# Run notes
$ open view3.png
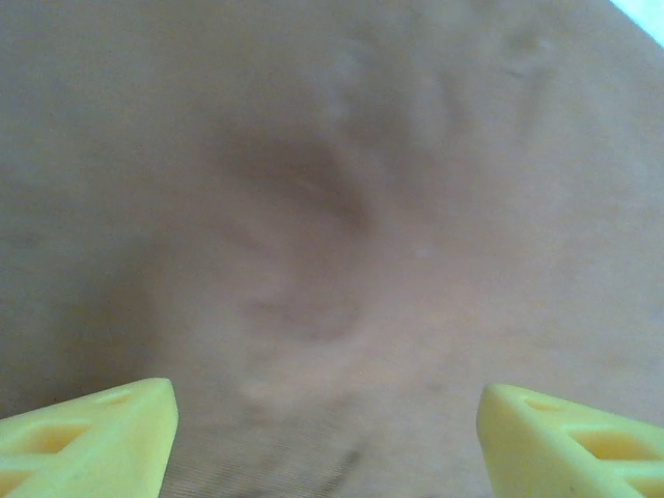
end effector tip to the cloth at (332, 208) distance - 3 in
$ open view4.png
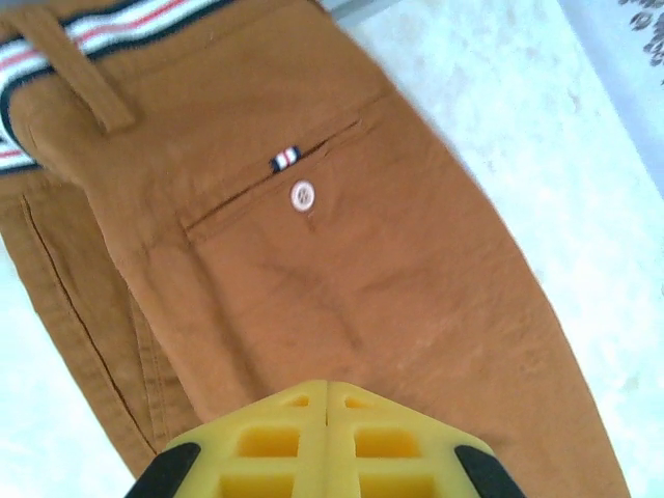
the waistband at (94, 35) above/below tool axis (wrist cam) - up by 3 in
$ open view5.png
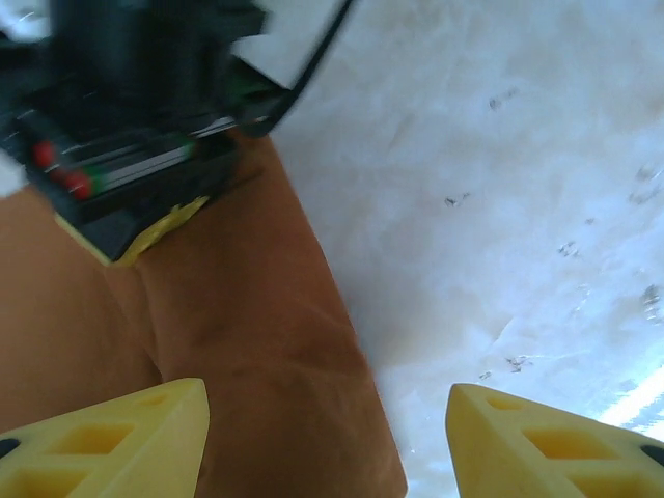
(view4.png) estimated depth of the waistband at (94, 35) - 9 in
